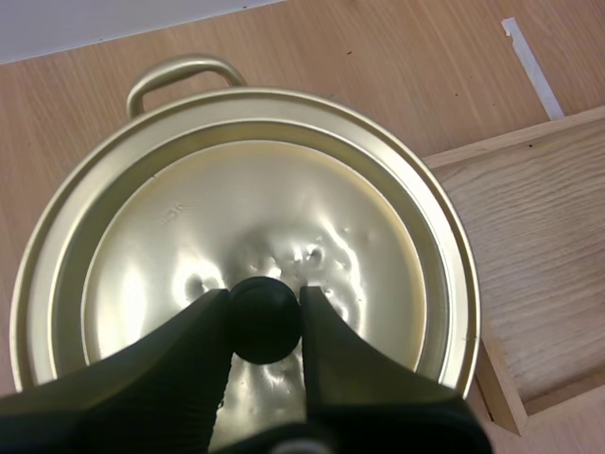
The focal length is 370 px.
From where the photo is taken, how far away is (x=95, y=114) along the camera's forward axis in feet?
0.767

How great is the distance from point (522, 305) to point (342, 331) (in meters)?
0.185

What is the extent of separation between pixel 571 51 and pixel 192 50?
0.280 m

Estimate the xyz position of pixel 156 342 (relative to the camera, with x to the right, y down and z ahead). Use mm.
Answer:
(-34, 26, 82)

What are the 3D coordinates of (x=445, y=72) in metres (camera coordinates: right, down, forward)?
(0.098, -0.111, 0.264)

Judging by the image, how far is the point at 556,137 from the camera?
0.248 metres

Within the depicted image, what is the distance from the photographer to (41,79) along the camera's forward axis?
0.235m

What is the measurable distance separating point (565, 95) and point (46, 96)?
35.9cm

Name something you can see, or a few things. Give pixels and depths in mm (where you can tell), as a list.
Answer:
- black knob (266,316): 118 mm
- lid (284,207)

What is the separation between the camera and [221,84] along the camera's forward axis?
0.809 ft

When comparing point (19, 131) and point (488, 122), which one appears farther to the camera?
point (488, 122)

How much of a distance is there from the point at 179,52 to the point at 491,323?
0.875 feet

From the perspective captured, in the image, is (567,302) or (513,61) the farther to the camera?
(513,61)

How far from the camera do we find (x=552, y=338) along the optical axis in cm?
22.1

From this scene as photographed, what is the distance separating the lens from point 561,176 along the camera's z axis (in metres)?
0.244

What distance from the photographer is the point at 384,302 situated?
0.152 meters

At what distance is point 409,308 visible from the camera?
0.154 metres
